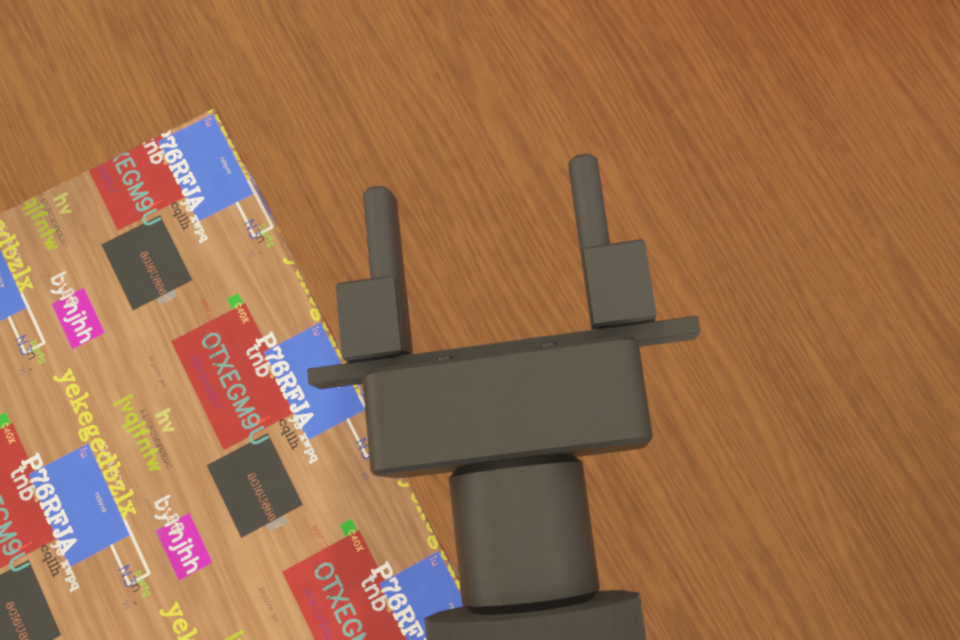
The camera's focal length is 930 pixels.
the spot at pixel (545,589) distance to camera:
11.0 inches
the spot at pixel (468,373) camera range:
11.5 inches
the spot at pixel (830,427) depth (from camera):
57.7 inches
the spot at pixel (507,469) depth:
11.3 inches
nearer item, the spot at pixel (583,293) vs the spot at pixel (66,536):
the spot at pixel (66,536)
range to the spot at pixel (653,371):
58.4 inches
